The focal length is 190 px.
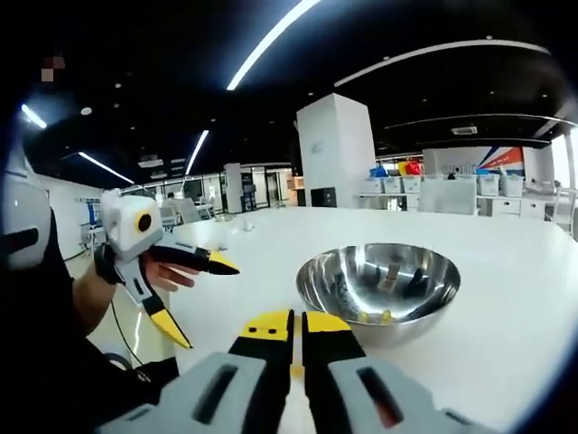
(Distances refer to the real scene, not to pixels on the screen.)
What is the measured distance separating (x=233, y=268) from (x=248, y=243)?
491 mm

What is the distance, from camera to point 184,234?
1030 millimetres

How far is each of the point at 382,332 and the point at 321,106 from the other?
3534 mm

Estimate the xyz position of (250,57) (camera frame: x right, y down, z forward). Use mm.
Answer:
(-553, -1889, 1593)

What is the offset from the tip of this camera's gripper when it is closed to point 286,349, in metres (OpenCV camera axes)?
(-0.016, -0.001, -0.063)

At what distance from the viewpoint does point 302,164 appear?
3604 mm

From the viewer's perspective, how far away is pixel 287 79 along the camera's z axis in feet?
8.102

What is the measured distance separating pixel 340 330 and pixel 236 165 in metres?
6.355

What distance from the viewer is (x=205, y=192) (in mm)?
5951

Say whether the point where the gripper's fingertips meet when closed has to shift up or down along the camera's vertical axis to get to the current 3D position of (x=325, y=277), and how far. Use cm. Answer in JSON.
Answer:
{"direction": "down", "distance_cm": 2.9}

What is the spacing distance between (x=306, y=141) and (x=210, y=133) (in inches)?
99.28

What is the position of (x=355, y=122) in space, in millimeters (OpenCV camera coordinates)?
(1033, -1713, 3001)

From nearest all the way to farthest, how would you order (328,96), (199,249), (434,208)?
(199,249), (434,208), (328,96)

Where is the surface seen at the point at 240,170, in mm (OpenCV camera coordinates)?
(-1860, -1556, 5895)

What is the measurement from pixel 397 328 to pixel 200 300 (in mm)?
355

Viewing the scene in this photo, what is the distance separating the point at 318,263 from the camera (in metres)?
0.269

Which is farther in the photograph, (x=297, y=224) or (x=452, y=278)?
(x=297, y=224)

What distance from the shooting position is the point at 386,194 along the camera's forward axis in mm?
2462

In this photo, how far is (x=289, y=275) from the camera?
43.0cm

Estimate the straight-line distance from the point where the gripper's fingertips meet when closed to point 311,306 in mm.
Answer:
53

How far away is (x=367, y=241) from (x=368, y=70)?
2.939m

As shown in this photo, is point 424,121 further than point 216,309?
Yes

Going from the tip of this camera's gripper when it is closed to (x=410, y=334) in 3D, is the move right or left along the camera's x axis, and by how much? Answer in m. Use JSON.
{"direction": "right", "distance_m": 0.085}

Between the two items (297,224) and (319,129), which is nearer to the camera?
(297,224)

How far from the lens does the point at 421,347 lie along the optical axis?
15.7cm

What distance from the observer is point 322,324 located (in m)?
0.086

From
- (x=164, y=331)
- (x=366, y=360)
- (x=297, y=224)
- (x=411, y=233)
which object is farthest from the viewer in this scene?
(x=297, y=224)
